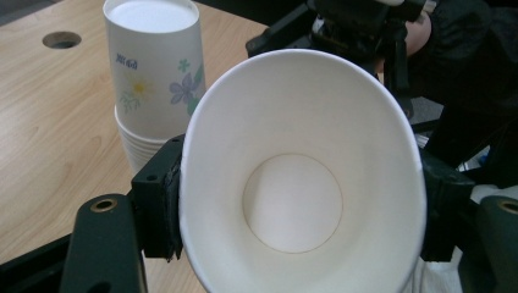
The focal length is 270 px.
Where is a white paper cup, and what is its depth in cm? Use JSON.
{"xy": [155, 50], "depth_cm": 14.8}
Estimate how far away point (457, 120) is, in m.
0.331
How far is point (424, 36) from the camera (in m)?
0.243
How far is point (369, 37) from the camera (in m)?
0.183
